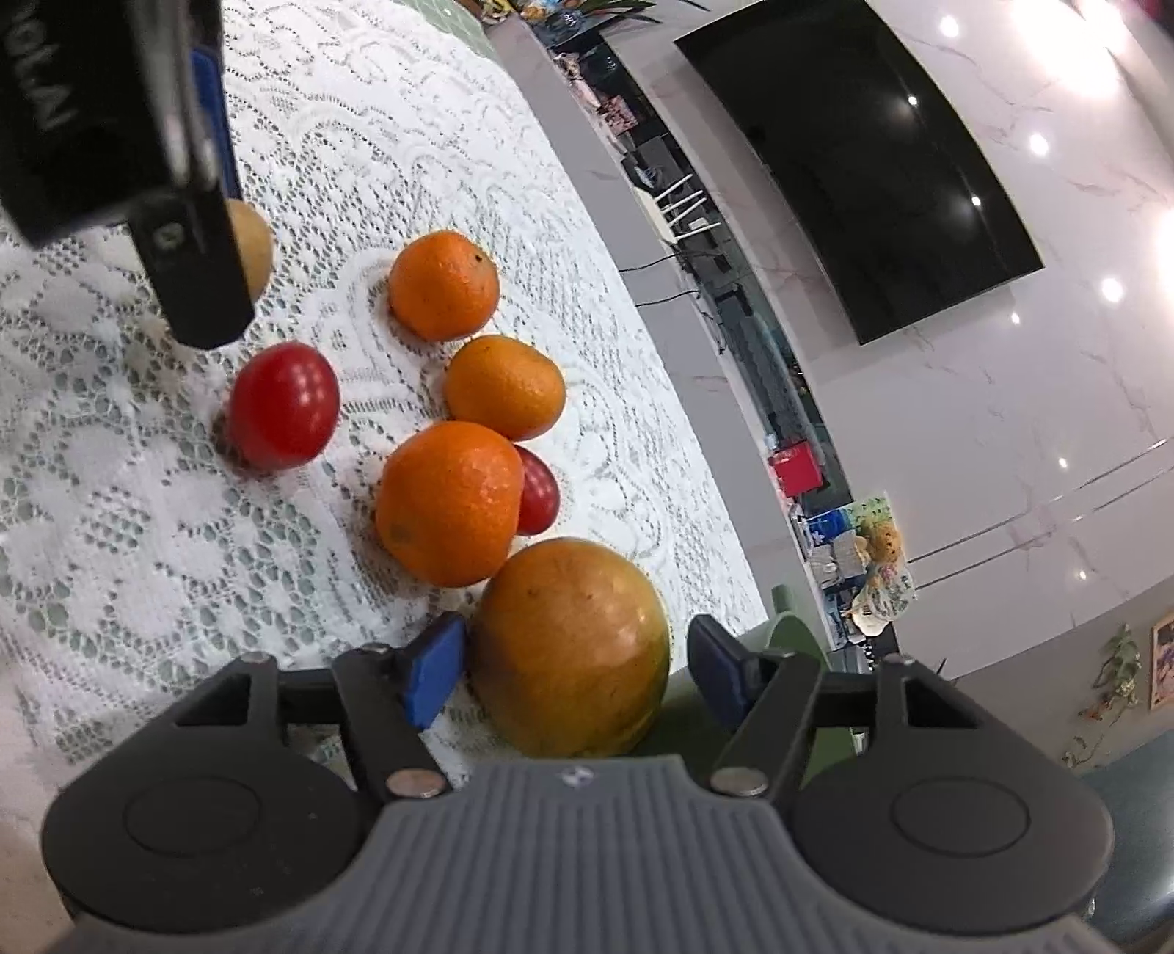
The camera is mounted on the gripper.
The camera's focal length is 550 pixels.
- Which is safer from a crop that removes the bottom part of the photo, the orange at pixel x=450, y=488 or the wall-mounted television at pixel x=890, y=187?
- the wall-mounted television
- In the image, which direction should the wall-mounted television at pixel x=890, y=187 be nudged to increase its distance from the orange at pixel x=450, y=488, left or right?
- right
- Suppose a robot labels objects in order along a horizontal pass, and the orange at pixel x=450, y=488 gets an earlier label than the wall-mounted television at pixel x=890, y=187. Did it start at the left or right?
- left
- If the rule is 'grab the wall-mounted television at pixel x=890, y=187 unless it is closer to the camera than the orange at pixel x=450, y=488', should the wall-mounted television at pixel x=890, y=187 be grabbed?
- yes
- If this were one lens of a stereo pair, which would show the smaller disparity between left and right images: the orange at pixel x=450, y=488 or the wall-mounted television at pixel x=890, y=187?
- the wall-mounted television
